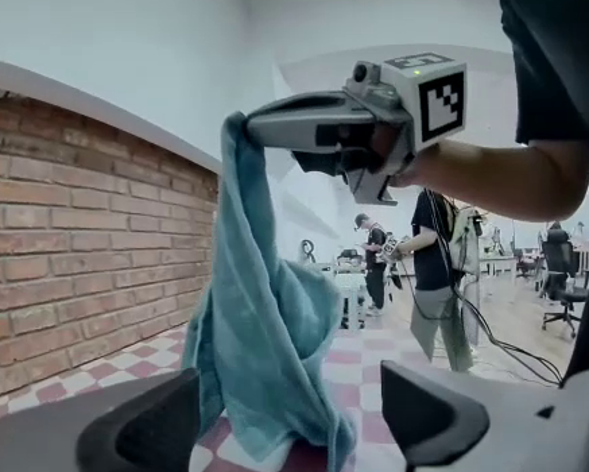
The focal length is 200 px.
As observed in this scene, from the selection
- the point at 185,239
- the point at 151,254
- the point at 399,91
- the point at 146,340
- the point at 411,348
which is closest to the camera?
the point at 399,91

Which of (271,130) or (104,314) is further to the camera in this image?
(104,314)

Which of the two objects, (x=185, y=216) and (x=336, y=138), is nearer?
(x=336, y=138)

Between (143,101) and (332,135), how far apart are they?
656mm

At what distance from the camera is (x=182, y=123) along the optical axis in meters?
0.635

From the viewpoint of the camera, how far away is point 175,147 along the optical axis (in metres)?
0.669

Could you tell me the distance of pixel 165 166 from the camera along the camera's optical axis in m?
0.707

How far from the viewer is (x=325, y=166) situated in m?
0.213

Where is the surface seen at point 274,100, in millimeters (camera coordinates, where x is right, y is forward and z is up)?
(-98, 947, 689)

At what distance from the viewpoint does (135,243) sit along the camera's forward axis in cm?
56.1

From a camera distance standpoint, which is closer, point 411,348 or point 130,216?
point 411,348

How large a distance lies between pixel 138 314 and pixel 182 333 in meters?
0.162

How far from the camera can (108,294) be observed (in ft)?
1.452

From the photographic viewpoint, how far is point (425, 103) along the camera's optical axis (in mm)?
138

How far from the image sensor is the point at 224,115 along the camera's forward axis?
2.939 feet

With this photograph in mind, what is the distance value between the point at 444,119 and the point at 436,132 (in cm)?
1.4

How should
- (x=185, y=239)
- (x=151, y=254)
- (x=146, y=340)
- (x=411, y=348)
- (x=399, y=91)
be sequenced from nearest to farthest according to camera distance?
(x=399, y=91) < (x=411, y=348) < (x=146, y=340) < (x=151, y=254) < (x=185, y=239)

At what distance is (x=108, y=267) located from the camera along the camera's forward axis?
0.460 m

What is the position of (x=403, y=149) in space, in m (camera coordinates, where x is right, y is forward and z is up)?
(0.098, 0.168, 0.081)

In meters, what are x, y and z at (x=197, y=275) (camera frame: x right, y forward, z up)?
(-0.425, 0.819, -0.167)

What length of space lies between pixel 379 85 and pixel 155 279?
2.555 ft

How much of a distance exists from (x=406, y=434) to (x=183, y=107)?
92.4 cm

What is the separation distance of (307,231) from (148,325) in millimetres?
2331
